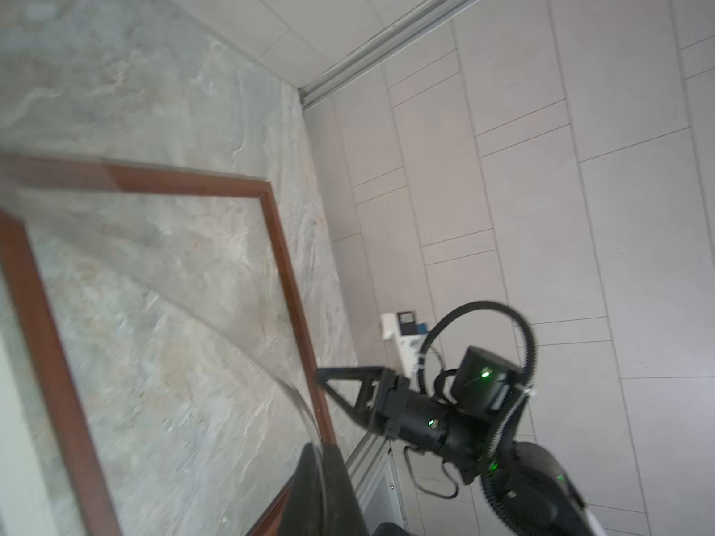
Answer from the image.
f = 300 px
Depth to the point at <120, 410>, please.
roughly 24.0 centimeters
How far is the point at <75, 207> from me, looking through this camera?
roughly 23.8 centimeters
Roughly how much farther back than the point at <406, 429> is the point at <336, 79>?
roughly 33.2 centimeters
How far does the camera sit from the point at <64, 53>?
roughly 25.5 centimeters
